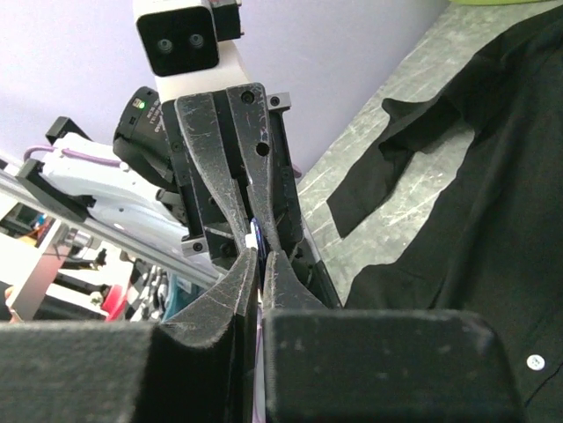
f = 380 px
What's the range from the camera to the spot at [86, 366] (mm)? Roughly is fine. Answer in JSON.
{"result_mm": 31}
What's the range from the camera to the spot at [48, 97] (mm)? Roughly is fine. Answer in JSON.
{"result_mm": 682}
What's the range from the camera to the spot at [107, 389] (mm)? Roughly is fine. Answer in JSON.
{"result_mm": 31}
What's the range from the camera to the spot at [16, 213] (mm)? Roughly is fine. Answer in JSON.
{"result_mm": 3769}
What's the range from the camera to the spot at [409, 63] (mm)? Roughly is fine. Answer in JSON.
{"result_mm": 691}
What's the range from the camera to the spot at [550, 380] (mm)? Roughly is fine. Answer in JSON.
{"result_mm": 287}
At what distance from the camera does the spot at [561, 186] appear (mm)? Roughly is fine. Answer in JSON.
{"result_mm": 349}
